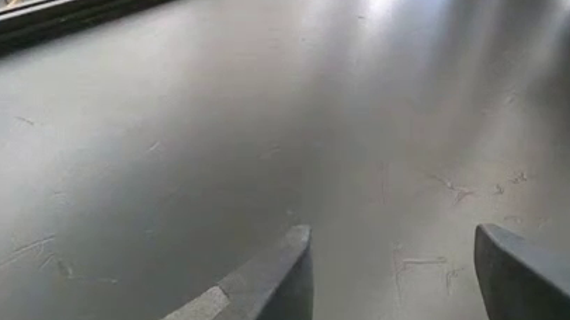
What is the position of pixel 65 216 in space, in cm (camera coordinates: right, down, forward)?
(-10.6, 2.8, 23.9)

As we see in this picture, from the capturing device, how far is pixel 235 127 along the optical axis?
0.305 metres

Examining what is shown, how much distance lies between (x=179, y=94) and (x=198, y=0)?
0.176 m

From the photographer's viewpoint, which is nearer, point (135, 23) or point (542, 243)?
point (542, 243)

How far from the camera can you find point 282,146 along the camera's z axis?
0.289m

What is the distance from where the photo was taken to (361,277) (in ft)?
0.699

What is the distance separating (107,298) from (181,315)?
15.5 centimetres

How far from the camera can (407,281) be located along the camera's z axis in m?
0.211

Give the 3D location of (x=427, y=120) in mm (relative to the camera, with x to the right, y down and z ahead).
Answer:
(104, -29, 321)

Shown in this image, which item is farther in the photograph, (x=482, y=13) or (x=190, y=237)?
(x=482, y=13)

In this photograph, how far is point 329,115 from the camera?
12.56 inches

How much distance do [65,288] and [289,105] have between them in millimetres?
180

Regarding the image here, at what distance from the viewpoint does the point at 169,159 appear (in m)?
0.276

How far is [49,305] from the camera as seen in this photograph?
200 mm

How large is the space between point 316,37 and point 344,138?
15.6cm

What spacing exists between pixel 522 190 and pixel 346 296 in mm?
141

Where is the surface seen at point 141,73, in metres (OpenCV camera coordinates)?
(-0.103, -0.063, 0.352)

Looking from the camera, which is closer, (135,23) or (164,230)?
(164,230)

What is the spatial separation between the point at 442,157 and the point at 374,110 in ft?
0.216

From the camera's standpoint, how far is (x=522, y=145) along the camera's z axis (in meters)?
0.301

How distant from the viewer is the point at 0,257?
0.219 metres
